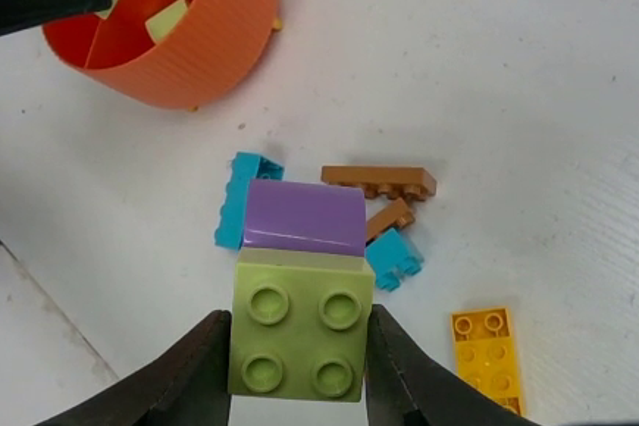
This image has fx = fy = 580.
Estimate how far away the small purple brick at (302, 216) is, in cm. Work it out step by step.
Real size ≈ 3.1 cm
Edges: (246, 212), (365, 222)
Size in pixels = √((365 − 246)² + (222 − 212)²) = 119 px
Distance = focal length × real size / size in pixels = 580 × 3.1 / 119 = 15.1 cm
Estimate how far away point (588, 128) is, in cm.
32.0
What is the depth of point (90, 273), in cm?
46.1
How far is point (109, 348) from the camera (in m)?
0.442
